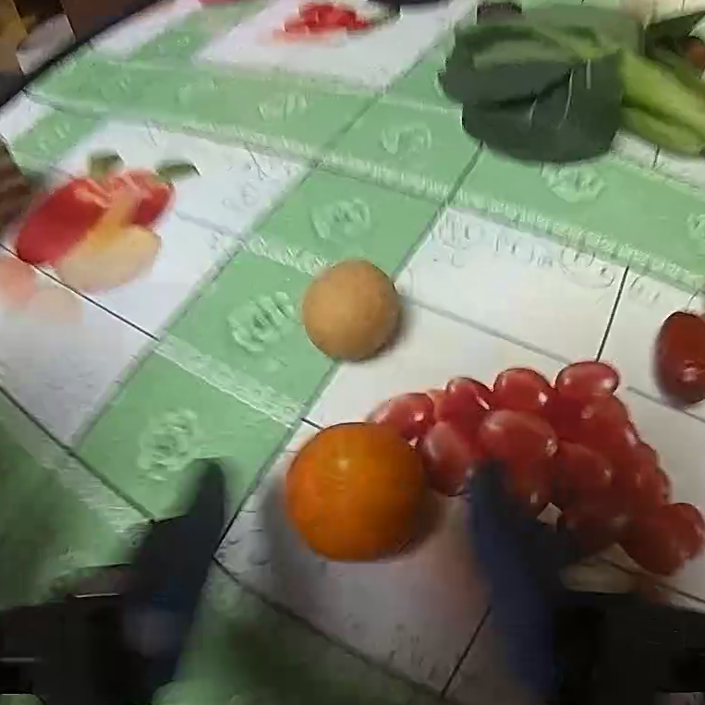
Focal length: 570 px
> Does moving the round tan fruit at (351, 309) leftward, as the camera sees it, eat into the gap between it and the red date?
no
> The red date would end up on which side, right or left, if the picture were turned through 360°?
right
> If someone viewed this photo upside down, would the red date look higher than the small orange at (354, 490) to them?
no
